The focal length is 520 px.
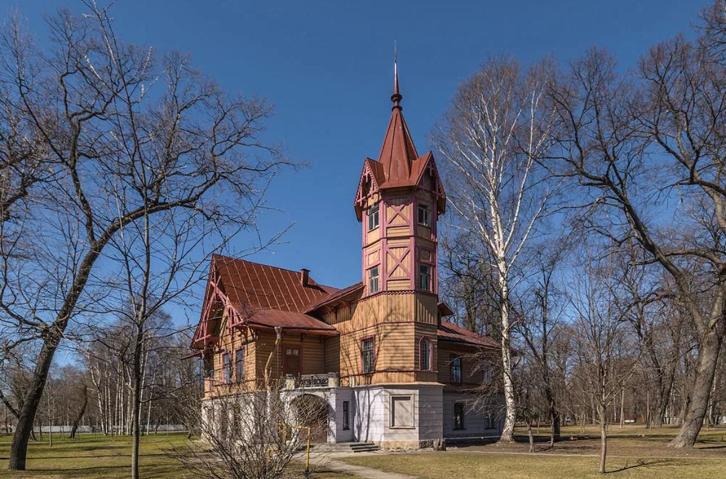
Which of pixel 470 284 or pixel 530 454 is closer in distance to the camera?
pixel 530 454

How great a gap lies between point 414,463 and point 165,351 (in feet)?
47.3

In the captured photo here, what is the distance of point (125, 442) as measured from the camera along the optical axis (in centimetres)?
3866

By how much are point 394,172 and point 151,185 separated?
76.3 ft

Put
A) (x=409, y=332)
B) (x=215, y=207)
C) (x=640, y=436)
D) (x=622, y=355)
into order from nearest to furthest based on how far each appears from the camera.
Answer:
1. (x=215, y=207)
2. (x=622, y=355)
3. (x=409, y=332)
4. (x=640, y=436)

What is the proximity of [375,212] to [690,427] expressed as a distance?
58.7 feet

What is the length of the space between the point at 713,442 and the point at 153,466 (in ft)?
89.1

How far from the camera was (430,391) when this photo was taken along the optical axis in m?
26.6

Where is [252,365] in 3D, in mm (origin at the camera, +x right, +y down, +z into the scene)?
(-6030, 6857, 28469)

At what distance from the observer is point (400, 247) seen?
91.6 feet

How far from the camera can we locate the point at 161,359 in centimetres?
744

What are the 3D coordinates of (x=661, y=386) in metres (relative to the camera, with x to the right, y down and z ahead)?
(26.19, 12.95, 45.84)

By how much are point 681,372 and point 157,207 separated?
2125 inches

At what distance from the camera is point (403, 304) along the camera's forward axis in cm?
2708

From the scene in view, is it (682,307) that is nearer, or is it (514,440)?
(682,307)

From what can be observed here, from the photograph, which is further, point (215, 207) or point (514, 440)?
point (514, 440)

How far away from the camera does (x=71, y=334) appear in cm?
669

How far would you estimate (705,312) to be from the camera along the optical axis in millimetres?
26641

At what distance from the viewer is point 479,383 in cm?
3381

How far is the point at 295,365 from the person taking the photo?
29750 millimetres

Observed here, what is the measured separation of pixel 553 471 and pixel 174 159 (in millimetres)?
15421

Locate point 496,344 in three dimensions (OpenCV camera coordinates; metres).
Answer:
(8.75, 6.89, 34.38)

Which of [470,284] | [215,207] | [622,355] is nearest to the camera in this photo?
[215,207]
